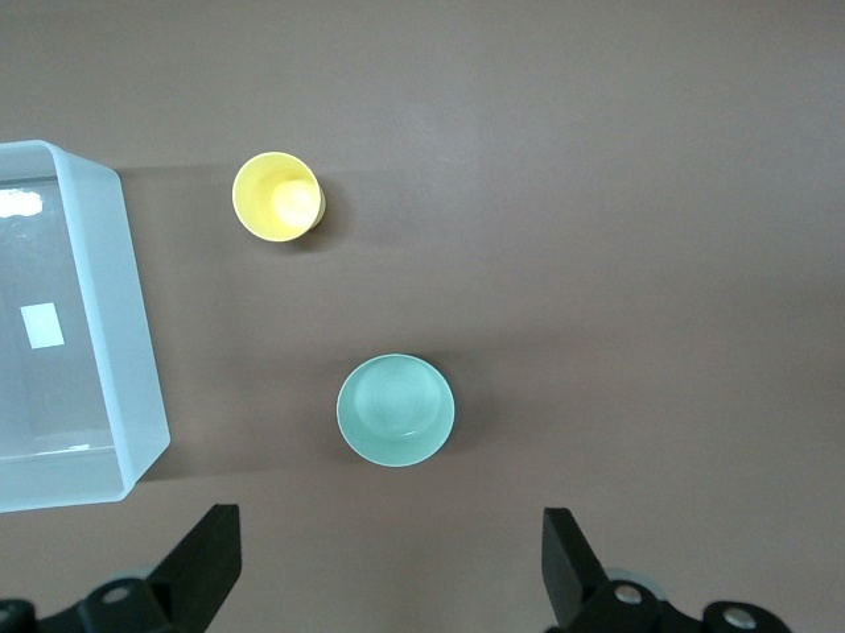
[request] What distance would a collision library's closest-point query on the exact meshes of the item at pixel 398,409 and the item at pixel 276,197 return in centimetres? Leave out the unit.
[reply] 14.8
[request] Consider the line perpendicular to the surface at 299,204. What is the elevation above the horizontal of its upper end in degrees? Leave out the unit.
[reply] 88
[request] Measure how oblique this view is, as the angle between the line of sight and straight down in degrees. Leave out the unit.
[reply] 10
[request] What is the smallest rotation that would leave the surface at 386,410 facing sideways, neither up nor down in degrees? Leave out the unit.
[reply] 88
